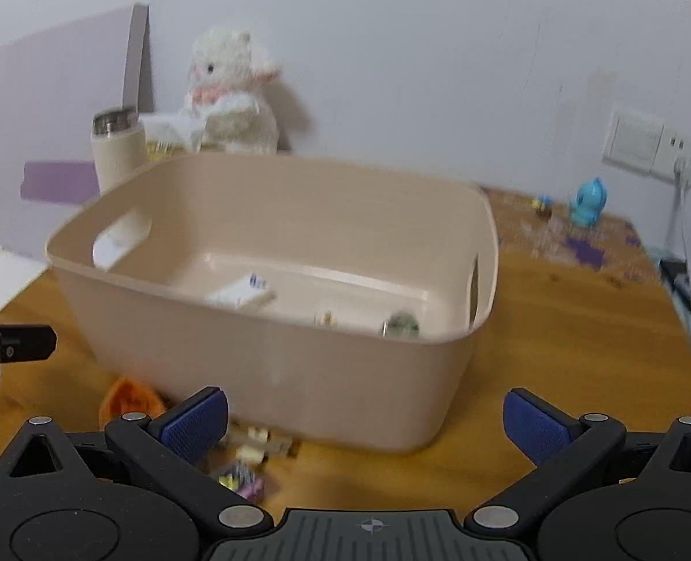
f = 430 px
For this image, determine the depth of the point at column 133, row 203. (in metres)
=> 0.351
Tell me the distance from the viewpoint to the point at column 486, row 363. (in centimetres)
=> 34.2
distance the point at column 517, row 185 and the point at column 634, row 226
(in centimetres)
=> 22.2
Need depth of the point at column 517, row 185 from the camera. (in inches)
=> 25.1
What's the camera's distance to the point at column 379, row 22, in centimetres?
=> 55.5
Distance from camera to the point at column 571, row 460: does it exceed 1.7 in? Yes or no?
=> yes
